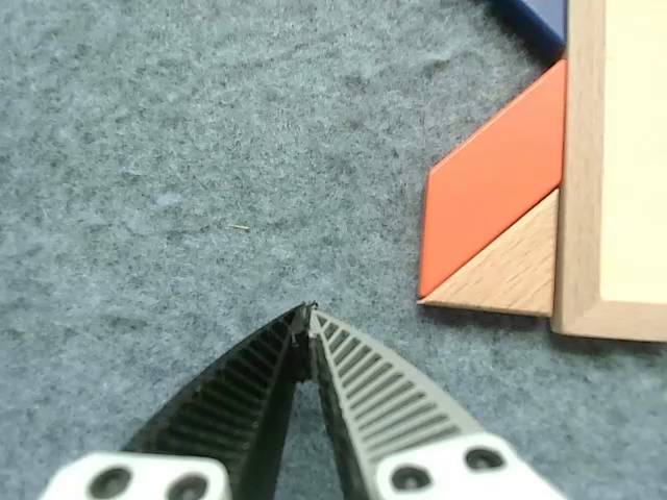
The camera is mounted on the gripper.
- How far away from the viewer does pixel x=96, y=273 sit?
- approximately 14.0 cm
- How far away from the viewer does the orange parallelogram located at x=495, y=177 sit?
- approximately 12.5 cm
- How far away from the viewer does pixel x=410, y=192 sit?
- approximately 13.6 cm
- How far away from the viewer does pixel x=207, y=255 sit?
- approximately 13.9 cm
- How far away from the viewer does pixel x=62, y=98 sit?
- approximately 14.6 cm
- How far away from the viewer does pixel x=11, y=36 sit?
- approximately 14.9 cm
